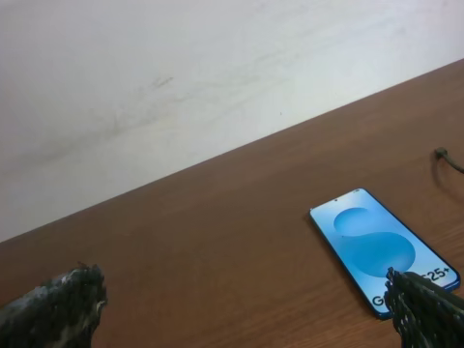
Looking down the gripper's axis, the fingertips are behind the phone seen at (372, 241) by 17.8 cm.
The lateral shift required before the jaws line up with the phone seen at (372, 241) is 11.9 cm to the right.
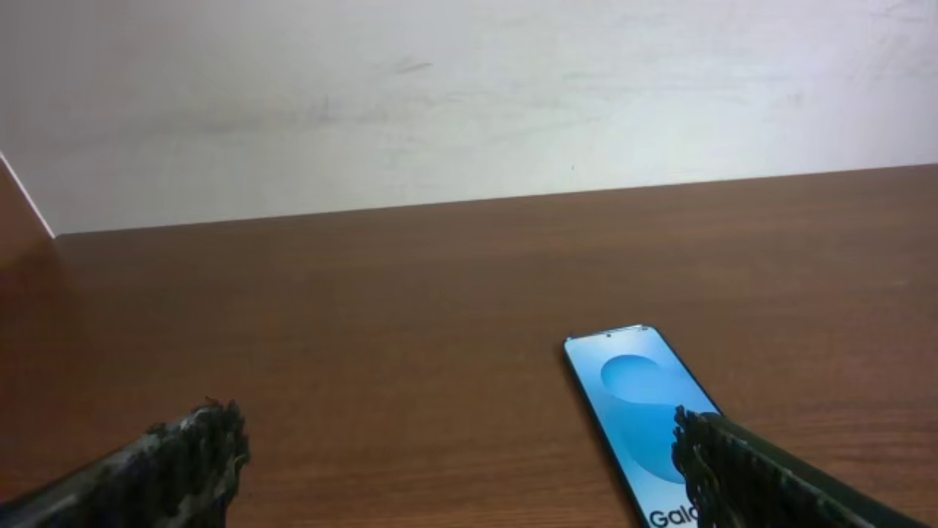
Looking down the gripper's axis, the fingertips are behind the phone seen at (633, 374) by 18.8 cm.
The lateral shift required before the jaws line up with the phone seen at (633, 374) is 11.2 cm to the right.
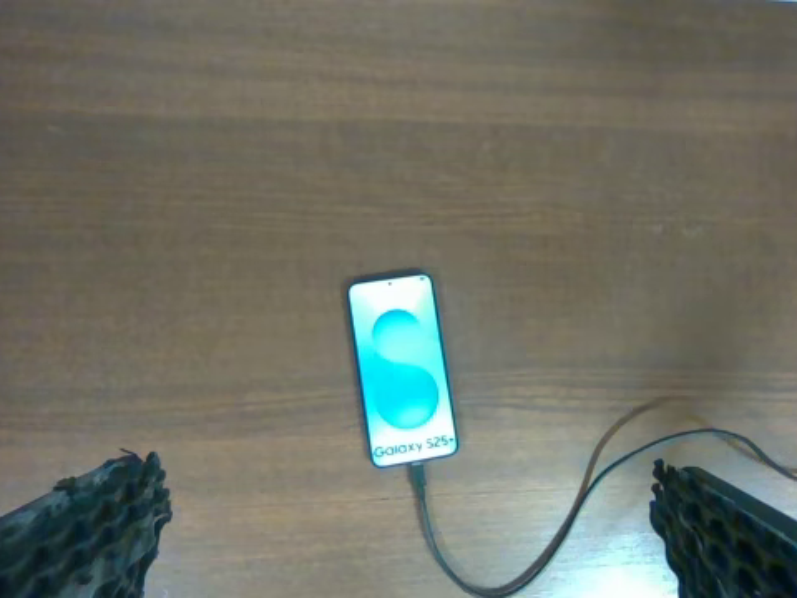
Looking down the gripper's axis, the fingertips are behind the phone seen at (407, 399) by 30.6 cm.
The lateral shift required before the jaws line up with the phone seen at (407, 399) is 1.1 cm to the left.
